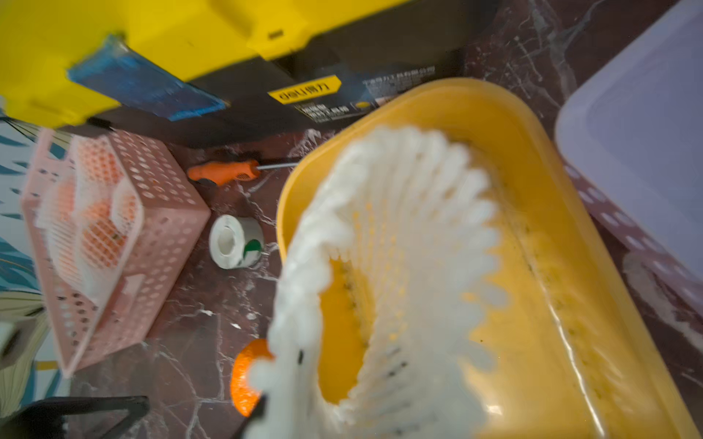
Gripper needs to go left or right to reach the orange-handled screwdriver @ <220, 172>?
left
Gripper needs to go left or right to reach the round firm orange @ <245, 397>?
left
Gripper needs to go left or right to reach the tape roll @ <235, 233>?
left
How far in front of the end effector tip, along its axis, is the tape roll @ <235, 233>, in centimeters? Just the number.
15.9
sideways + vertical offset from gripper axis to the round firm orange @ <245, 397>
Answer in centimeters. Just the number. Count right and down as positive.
[-8.9, 14.1]
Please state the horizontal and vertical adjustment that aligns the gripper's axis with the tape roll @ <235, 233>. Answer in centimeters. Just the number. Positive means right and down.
[-11.6, 4.2]
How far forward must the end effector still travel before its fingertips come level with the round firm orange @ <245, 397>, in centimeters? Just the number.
6.4
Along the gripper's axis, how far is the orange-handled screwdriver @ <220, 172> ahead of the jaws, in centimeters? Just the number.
20.5
